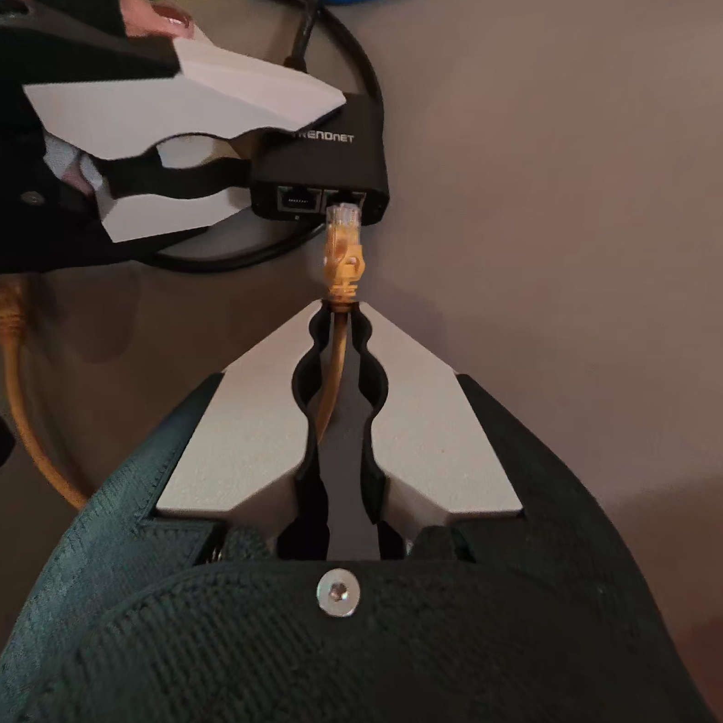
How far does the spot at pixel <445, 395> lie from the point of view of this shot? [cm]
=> The depth of the spot at pixel <445, 395> is 9.1 cm.
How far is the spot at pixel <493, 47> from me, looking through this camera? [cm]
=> Looking through the camera, the spot at pixel <493, 47> is about 17.1 cm away.
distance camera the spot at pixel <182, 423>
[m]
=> The spot at pixel <182, 423> lies at roughly 0.081 m from the camera.
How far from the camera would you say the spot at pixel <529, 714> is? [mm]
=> The spot at pixel <529, 714> has a depth from the camera of 44 mm.
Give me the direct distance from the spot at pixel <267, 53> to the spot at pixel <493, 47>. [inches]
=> The straight-line distance between the spot at pixel <267, 53> and the spot at pixel <493, 47> is 4.4 in.
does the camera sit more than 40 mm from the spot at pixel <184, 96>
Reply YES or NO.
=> YES.
